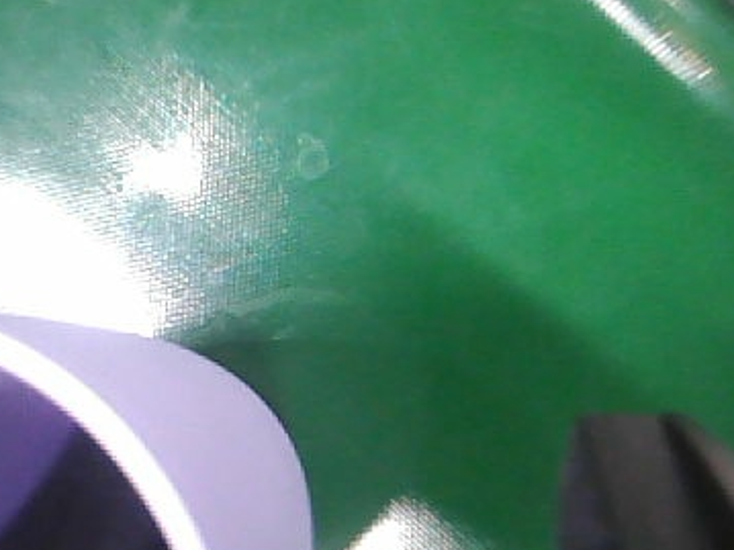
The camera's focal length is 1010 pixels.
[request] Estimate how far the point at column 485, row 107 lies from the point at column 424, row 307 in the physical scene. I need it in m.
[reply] Around 0.039 m.
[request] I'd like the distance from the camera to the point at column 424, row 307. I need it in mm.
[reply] 190 mm from the camera.
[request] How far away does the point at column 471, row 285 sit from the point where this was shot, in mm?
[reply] Depth: 189 mm.
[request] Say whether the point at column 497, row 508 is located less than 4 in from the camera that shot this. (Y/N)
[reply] N
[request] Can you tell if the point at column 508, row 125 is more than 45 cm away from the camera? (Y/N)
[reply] N
